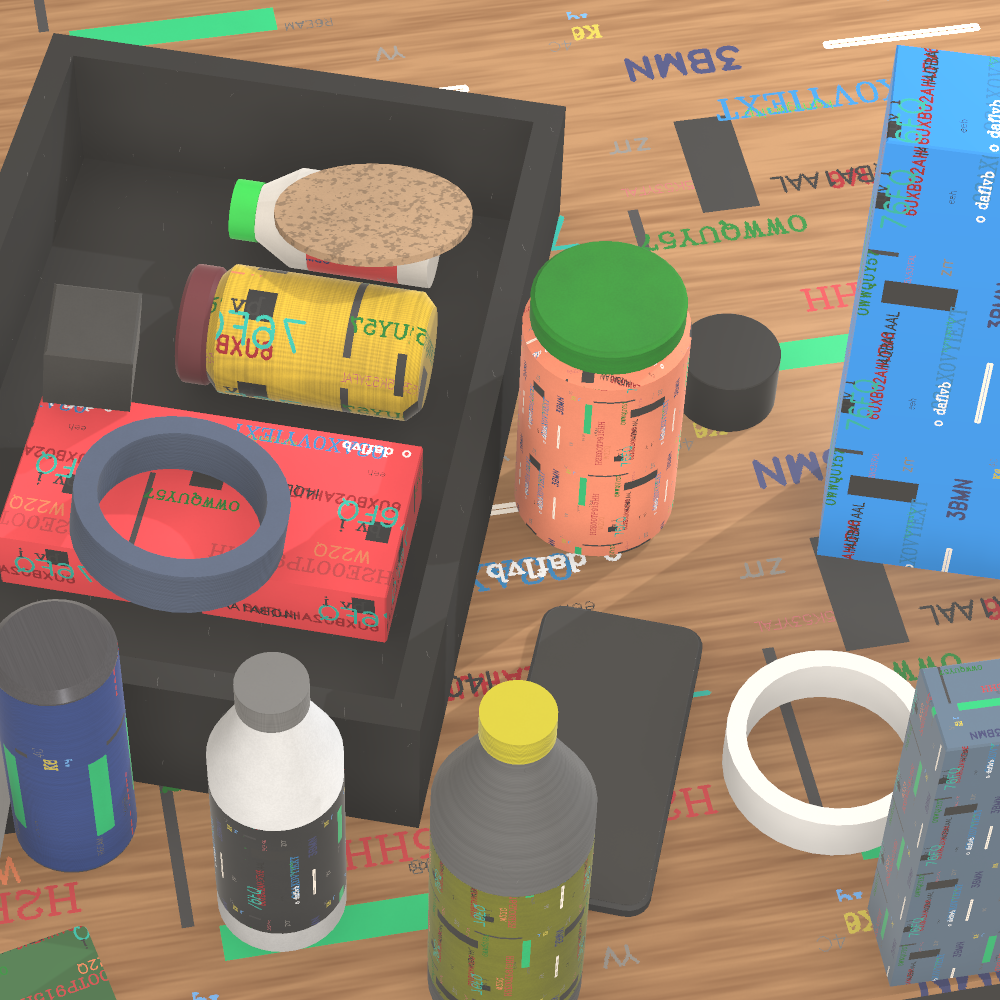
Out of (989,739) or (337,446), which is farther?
(337,446)

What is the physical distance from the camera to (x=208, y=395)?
1.57 meters

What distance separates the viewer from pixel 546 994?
4.357ft

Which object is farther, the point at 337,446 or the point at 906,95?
the point at 337,446

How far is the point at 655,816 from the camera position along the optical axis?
1415 millimetres

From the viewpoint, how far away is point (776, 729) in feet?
4.77

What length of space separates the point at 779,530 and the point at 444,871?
32.5 cm

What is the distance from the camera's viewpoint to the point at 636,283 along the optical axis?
1.43 m

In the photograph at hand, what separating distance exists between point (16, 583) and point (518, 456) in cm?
23.9

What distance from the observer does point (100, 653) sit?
4.288ft

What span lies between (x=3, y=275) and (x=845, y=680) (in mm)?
442

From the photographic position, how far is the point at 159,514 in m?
1.47

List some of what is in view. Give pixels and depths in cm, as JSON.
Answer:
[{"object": "box", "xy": [209, 518], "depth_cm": 147.3}, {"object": "block", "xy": [91, 347], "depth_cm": 147.8}]

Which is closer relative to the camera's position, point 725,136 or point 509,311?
point 509,311

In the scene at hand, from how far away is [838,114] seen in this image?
1.70 meters

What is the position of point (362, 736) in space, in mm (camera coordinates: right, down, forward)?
(-58, 100, 1370)

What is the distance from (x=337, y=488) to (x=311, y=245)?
12.3 cm

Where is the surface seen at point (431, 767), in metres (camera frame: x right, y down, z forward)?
(-0.030, 0.119, 1.432)
